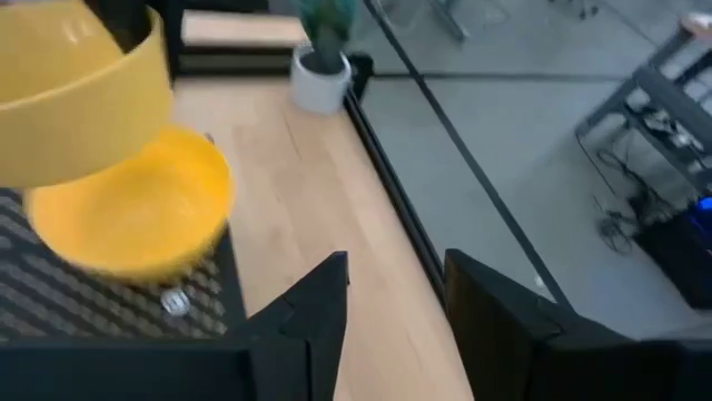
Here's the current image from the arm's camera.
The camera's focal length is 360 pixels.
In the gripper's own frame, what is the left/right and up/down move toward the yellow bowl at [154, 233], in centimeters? Left by 15.5 centimeters and down by 5.2 centimeters.
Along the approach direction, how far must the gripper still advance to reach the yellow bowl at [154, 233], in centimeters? ~13.2 centimeters.
